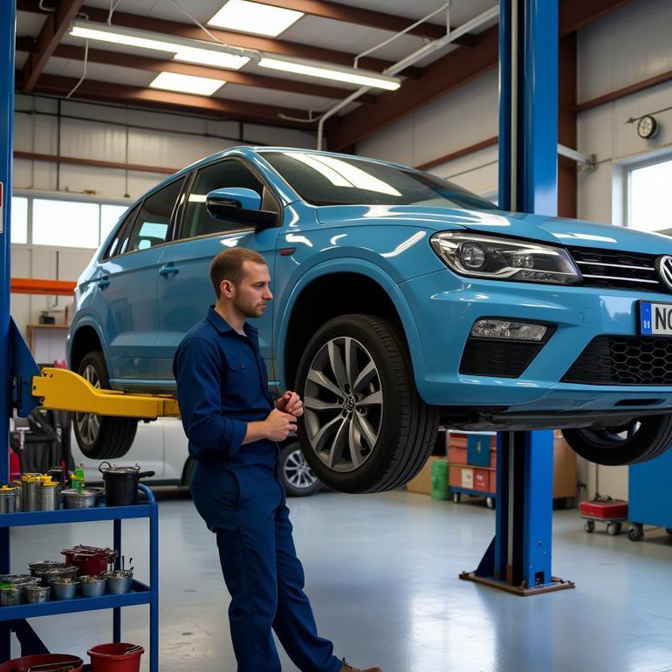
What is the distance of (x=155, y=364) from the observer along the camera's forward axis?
13.2 ft

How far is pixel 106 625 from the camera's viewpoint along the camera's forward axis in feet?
14.4

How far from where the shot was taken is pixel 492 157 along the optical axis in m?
9.85

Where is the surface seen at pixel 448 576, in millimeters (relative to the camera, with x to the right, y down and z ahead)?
(721, 1548, 5585)

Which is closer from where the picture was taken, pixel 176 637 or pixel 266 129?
pixel 176 637

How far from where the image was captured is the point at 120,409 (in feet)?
11.6

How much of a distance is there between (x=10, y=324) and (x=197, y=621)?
1877 millimetres

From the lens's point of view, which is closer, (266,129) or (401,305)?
(401,305)

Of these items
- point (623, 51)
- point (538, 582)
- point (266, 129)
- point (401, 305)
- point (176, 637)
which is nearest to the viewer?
point (401, 305)

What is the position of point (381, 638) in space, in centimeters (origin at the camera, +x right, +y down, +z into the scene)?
(22, 146, 419)

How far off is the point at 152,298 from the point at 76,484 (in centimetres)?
107

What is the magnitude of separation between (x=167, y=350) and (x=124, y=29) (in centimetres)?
522

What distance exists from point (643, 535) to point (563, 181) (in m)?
3.57

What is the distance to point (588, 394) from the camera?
2.73 m

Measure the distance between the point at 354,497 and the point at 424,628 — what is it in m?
5.22

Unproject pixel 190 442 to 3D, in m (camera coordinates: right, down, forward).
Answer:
(-0.47, 0.35, 2.87)

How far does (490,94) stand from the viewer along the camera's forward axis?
9.90m

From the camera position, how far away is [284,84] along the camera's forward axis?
11.2m

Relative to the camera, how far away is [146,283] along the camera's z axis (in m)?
4.12

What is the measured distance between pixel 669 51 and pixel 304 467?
5294 mm

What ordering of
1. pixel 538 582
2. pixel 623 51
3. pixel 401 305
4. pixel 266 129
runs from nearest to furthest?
pixel 401 305 < pixel 538 582 < pixel 623 51 < pixel 266 129

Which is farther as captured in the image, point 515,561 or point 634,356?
point 515,561

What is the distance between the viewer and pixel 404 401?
2760 mm
